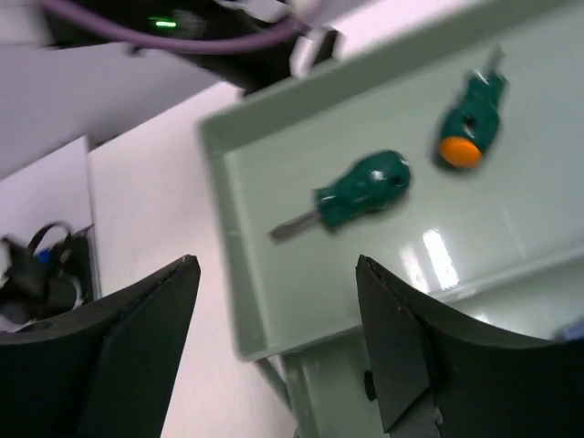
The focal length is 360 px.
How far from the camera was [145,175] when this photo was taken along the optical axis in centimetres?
56.9

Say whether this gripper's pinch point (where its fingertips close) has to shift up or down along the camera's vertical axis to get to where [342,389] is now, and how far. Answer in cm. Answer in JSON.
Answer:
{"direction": "down", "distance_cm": 10.5}

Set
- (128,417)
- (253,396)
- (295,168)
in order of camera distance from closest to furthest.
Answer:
(128,417)
(295,168)
(253,396)

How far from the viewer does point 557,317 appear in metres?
0.232

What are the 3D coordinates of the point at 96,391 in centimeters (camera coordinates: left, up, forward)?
(3.9, -3.4, 7.2)

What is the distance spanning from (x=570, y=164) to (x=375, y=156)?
11.1cm

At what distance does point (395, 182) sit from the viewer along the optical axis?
0.216 metres

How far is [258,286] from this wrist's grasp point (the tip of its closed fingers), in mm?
93

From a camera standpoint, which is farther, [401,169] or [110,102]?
[110,102]

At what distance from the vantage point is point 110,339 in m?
0.078

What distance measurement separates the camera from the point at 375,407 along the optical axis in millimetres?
251

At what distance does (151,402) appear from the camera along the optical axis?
0.333ft

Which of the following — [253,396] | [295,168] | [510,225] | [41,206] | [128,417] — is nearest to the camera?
[128,417]

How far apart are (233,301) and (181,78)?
1.742 feet

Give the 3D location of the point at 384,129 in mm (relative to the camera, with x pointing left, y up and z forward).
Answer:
(-66, 65, 248)

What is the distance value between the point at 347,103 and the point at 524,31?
0.415 ft

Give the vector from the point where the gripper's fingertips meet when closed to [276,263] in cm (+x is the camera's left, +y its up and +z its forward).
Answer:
(0.3, -1.0, 9.1)

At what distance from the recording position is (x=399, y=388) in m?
0.092

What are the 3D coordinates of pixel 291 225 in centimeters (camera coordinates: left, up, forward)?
(-0.1, -0.2, 24.5)

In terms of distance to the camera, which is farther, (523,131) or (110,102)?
(110,102)

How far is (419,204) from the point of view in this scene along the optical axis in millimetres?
222

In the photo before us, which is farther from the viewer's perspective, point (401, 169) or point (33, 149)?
point (33, 149)

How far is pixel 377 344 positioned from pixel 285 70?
0.263m

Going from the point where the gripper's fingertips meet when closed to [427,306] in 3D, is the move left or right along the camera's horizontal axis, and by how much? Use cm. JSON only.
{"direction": "right", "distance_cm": 4.2}

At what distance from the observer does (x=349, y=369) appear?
264 mm

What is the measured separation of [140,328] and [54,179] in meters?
0.663
